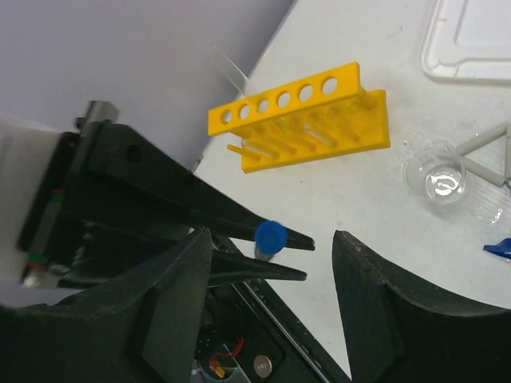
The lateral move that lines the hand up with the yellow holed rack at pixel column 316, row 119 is 0.052 m to the right.
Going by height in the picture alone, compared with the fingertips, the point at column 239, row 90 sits higher.
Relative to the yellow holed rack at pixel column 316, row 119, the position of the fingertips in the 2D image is lower.
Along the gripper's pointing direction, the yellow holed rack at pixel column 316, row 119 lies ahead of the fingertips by 0.267 m.
